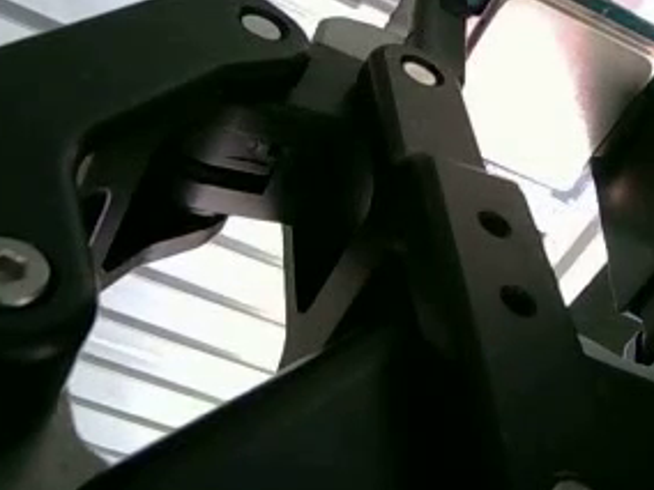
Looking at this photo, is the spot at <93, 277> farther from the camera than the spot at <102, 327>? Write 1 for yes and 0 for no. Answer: 0
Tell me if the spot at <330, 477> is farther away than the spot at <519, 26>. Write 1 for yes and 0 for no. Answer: 0
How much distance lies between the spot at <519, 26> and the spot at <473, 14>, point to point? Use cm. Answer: 0.8
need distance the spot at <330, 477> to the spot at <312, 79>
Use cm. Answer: 5.8
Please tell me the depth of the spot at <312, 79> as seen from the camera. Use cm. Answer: 11.6
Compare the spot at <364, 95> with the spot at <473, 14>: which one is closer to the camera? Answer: spot at <364, 95>
